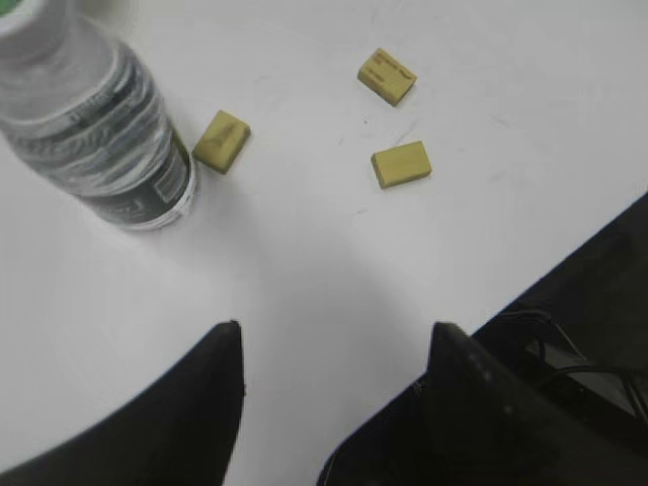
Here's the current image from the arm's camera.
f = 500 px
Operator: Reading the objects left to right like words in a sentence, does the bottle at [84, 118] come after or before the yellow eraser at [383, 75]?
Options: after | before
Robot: before
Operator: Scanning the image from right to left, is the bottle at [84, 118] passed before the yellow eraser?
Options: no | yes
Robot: no
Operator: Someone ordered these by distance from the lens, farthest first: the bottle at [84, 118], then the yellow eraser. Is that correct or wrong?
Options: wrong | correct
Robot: wrong
